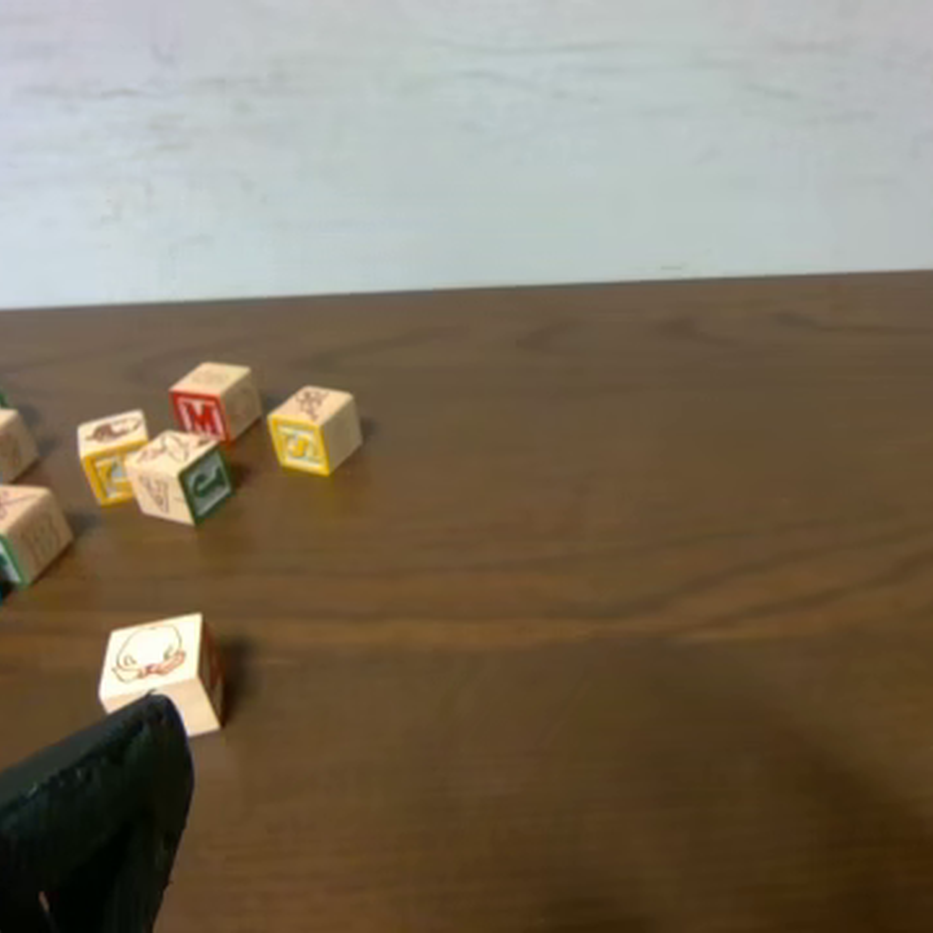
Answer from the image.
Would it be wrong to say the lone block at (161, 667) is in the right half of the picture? yes
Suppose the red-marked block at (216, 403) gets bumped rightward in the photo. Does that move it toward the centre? yes
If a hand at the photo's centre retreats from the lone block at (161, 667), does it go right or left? right
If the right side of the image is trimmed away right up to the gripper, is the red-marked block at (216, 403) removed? no
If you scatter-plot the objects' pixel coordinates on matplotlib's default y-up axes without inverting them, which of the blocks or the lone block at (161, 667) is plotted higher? the lone block
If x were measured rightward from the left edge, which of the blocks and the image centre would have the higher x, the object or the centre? the centre
